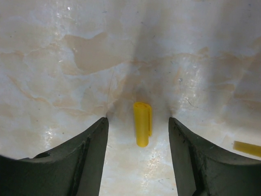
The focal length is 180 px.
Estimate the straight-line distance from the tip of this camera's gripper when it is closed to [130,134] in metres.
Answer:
0.020

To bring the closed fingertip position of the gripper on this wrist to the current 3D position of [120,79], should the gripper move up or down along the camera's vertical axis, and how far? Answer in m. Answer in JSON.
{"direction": "up", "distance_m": 0.033}

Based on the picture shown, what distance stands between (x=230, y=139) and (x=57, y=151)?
5.80 inches

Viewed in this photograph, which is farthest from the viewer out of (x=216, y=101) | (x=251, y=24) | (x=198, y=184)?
(x=216, y=101)

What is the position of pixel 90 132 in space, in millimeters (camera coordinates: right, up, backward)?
(-24, -21, -108)

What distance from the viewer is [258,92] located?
0.132 meters

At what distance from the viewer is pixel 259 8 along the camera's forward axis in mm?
105

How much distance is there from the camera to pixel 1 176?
0.038m

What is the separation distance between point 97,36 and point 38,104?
79 mm

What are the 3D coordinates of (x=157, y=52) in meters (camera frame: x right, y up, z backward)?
(0.019, 0.032, -0.124)

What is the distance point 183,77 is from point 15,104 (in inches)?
5.61

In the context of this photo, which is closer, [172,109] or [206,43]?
[206,43]

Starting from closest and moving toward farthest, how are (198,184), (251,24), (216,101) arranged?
(198,184) → (251,24) → (216,101)

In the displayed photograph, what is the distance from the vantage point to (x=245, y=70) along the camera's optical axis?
0.409 ft

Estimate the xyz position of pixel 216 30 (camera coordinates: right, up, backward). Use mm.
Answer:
(57, 45, -113)

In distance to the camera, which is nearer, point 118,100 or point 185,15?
point 185,15

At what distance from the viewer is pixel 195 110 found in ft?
0.474

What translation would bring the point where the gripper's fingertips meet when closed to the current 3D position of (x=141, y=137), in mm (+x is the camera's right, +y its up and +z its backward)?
(4, -15, -4)

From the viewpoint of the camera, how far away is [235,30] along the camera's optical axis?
0.112 metres

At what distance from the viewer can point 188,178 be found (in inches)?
3.46

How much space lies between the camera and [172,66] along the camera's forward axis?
12.8cm

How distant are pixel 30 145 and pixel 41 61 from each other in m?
0.093

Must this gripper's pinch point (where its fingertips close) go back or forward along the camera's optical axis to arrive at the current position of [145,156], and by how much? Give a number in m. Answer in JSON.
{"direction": "forward", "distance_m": 0.025}

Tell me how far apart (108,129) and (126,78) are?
4.6cm

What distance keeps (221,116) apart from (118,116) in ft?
0.289

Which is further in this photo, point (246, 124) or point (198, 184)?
point (246, 124)

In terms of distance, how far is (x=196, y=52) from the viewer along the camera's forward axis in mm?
121
